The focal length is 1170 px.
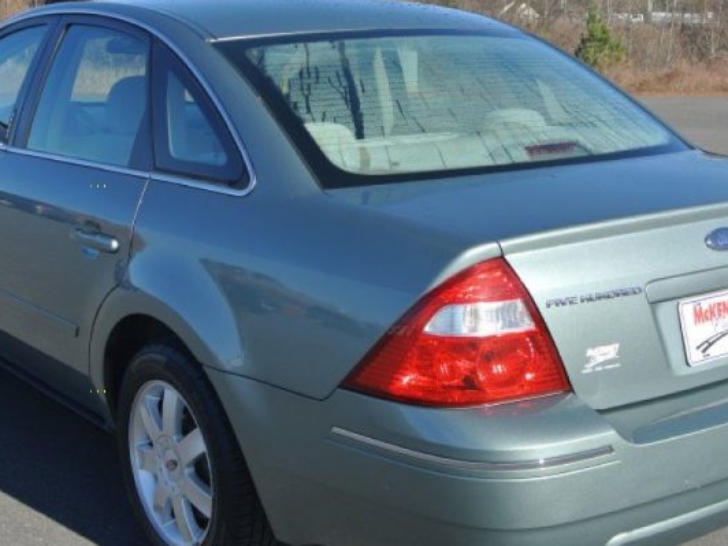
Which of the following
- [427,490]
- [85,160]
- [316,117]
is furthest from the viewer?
[85,160]

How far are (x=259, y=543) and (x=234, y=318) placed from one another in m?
0.68

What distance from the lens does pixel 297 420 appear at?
2903 millimetres

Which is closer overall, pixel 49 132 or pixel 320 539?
pixel 320 539

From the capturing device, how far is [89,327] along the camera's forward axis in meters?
3.79

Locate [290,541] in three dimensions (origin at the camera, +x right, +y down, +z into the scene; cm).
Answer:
(-20, 72, 309)

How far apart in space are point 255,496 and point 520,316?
39.1 inches

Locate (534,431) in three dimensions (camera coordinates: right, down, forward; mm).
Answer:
(384, 358, 2616)

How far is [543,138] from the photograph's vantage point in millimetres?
3520

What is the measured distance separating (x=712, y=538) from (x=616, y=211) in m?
1.43

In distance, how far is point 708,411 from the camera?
9.46ft

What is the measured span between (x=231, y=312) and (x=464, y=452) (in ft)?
2.70

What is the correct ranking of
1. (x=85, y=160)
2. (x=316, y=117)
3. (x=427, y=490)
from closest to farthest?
(x=427, y=490) < (x=316, y=117) < (x=85, y=160)

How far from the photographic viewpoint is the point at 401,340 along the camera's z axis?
2685mm

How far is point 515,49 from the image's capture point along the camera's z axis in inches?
162

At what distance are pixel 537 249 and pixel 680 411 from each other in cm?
57

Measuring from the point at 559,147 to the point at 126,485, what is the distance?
5.73ft

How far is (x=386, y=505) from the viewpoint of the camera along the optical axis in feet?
9.03

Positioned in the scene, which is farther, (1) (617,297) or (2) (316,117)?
(2) (316,117)

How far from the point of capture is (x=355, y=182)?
3124mm

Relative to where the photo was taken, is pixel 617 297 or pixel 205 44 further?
pixel 205 44

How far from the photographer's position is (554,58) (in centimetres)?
420

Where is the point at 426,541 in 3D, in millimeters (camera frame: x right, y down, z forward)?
(148, 635, 2740)
